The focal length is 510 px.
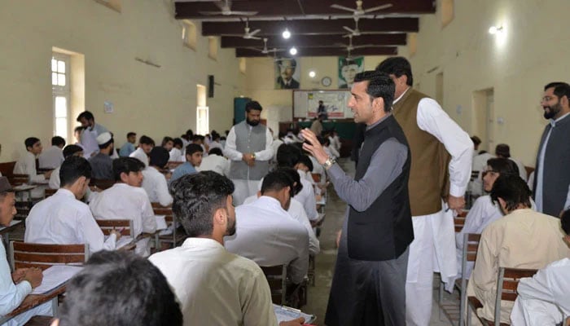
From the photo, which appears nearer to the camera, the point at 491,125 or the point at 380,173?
the point at 380,173

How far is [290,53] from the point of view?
65.1 feet

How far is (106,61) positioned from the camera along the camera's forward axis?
969 centimetres

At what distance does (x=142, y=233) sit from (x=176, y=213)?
238cm

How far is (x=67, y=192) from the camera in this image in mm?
3000

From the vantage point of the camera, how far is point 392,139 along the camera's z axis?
2.10 m

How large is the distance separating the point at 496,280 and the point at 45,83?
738 cm

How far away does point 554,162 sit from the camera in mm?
3580

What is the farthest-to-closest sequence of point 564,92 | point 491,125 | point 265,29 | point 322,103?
1. point 322,103
2. point 265,29
3. point 491,125
4. point 564,92

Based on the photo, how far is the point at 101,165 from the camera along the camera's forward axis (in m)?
5.91

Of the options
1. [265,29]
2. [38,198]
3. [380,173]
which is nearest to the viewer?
[380,173]

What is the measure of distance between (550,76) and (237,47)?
524 inches

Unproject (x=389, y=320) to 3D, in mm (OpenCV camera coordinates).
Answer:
(456, 687, 2234)

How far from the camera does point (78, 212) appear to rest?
9.66ft

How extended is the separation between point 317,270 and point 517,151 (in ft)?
13.3

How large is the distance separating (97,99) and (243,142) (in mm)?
5020

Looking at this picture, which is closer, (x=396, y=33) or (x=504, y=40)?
(x=504, y=40)

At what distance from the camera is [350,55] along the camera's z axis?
20203 millimetres

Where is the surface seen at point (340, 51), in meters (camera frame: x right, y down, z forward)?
(2.20, -4.38, 20.20)

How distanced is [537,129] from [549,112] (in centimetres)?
316

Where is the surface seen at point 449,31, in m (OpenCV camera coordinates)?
(3.72, -2.98, 11.62)

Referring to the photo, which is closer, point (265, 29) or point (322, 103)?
point (265, 29)

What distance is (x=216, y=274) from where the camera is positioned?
4.76 ft
